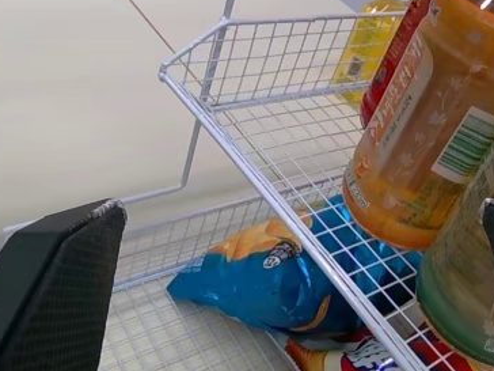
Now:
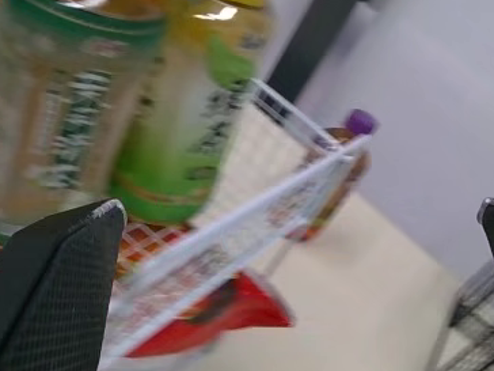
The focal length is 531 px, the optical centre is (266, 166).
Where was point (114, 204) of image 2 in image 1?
on the gripper
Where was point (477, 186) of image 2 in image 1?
out of view
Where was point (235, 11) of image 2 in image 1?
out of view
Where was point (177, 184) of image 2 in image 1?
out of view
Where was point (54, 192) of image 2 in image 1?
out of view
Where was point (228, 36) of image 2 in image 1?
out of view
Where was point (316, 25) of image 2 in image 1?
out of view
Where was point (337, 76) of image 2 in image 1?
out of view
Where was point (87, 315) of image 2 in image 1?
on the gripper
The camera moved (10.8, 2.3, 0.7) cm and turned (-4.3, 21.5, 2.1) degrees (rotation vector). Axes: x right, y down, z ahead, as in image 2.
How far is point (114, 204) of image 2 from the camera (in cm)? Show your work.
Same point in image 1: it moves with the camera, so can't triangulate
Estimated depth: about 9.7 cm
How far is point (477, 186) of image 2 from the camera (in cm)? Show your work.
Same point in image 1: out of view, so can't triangulate
Estimated depth: about 78.4 cm
